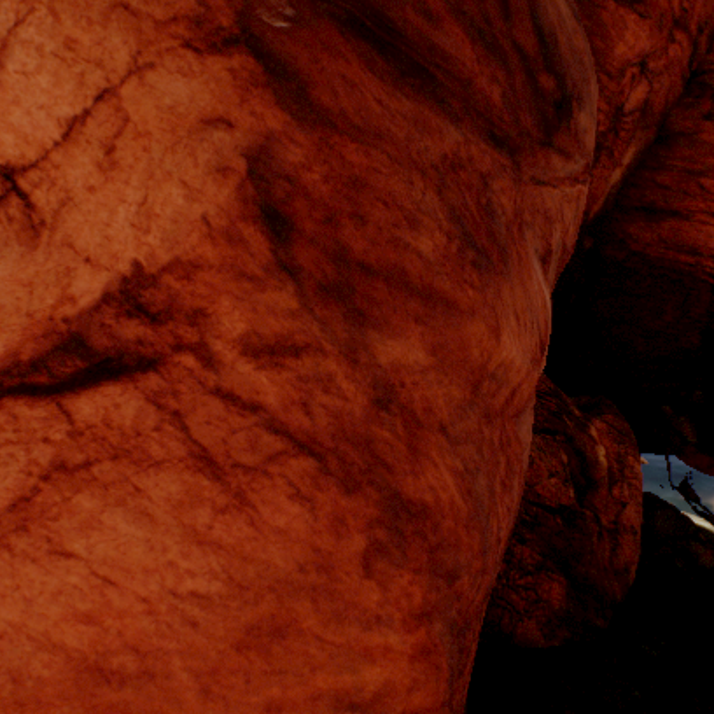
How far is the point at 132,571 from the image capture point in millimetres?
6279

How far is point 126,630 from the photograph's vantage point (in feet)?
20.4

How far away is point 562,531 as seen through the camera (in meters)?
13.8

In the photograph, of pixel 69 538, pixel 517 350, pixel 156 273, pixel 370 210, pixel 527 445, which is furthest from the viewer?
pixel 527 445

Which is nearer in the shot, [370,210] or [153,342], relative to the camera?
[153,342]

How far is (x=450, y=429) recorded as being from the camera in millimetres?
7865

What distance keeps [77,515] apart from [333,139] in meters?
5.28

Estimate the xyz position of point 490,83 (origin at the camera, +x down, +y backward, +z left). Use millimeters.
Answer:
(-4712, -9513, -2351)

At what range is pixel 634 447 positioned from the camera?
15.6 metres

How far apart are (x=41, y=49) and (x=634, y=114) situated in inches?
590

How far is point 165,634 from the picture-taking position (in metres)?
6.25

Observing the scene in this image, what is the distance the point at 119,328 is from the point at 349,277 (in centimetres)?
278

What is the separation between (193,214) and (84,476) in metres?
3.13

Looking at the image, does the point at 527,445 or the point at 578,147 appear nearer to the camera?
the point at 527,445

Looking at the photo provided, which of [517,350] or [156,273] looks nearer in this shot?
[156,273]

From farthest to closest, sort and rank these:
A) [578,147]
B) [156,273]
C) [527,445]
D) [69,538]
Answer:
1. [578,147]
2. [527,445]
3. [156,273]
4. [69,538]

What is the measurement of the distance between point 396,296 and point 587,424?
10532mm

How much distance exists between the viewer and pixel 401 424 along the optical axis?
24.1 feet

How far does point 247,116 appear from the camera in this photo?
7076mm

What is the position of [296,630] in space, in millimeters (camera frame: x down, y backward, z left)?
(3175, -6549, 660)

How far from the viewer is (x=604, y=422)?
15.8 m

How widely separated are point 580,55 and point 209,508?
11.2 metres

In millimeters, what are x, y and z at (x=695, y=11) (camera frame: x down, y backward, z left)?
(-9795, -15059, -9645)
